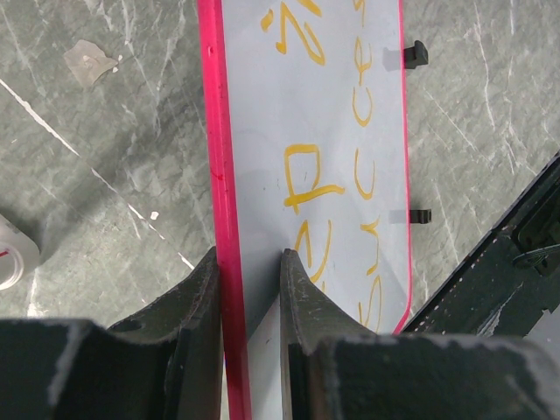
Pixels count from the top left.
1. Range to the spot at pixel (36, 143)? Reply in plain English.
Estimated at 0.29 meters.
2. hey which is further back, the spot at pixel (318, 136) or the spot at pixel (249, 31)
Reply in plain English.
The spot at pixel (318, 136), by depth.
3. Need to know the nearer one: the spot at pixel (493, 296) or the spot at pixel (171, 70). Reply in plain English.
The spot at pixel (171, 70) is in front.
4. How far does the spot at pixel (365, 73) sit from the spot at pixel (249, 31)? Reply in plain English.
Roughly 0.14 meters.
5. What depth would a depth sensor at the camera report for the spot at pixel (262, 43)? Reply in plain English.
Roughly 0.14 meters from the viewpoint.
